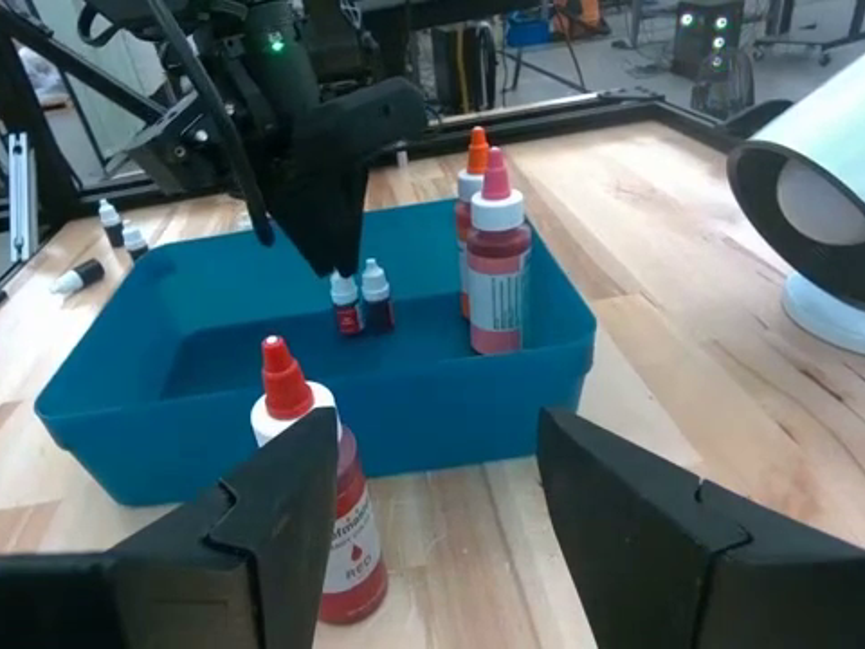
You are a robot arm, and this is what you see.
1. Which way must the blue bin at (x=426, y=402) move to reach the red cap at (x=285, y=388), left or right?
left
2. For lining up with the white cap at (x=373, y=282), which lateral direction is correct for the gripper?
left
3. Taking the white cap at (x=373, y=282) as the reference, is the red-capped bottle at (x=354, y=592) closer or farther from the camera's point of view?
closer
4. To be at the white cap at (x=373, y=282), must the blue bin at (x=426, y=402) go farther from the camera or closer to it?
farther
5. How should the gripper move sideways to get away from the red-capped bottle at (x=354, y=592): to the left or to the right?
right
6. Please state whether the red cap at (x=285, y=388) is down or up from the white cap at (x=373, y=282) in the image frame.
down
